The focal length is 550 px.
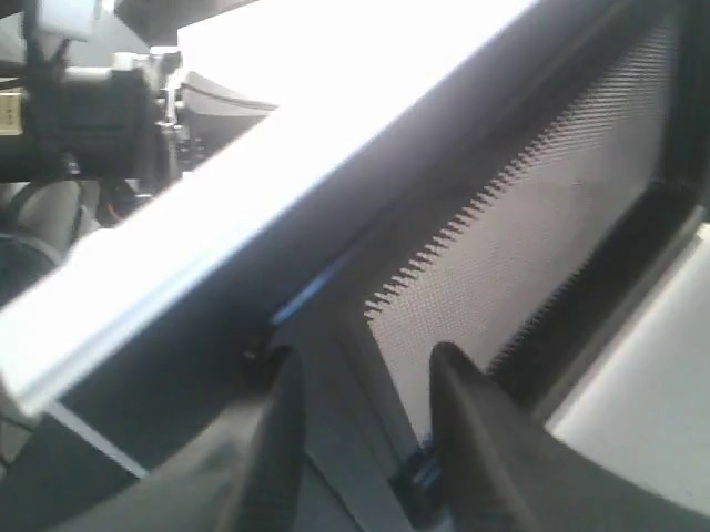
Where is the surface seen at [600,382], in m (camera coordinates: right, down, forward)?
(0.151, 0.086, 0.337)

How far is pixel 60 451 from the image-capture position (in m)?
0.384

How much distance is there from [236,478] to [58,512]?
1.188 ft

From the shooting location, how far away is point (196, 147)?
30.5 centimetres

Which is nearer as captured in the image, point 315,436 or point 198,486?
point 198,486

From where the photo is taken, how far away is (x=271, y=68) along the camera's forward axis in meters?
0.628

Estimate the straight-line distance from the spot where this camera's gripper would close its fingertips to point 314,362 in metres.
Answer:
0.015

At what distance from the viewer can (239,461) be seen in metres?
0.073

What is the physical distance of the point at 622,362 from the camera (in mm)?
342

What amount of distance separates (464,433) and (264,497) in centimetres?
3.2

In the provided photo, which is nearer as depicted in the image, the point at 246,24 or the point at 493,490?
the point at 493,490

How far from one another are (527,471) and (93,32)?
26.3 cm

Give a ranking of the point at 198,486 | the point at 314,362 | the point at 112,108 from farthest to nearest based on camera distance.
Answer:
the point at 112,108 → the point at 314,362 → the point at 198,486

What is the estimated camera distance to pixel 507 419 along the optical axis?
0.088 metres

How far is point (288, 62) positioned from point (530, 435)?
0.602m

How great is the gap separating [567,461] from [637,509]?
0.013 meters

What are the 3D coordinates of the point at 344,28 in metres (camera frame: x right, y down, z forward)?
(-0.011, -0.257, 0.658)

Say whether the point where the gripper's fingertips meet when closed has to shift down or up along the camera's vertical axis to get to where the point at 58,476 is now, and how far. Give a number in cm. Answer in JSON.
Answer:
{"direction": "down", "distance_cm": 12.3}

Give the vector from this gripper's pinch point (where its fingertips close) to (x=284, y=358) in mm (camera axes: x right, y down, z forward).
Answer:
(-15, -11, -14)

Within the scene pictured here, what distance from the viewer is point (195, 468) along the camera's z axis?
0.071m

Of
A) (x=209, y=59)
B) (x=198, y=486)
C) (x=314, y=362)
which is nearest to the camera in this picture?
(x=198, y=486)

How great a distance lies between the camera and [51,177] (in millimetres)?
284

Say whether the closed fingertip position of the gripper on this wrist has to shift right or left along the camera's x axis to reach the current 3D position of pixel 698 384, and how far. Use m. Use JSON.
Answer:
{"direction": "right", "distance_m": 0.202}

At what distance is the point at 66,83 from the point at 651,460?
0.364m

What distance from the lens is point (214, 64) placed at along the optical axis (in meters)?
0.665

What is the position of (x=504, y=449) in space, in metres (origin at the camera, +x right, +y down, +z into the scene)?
(0.021, 0.029, 0.077)
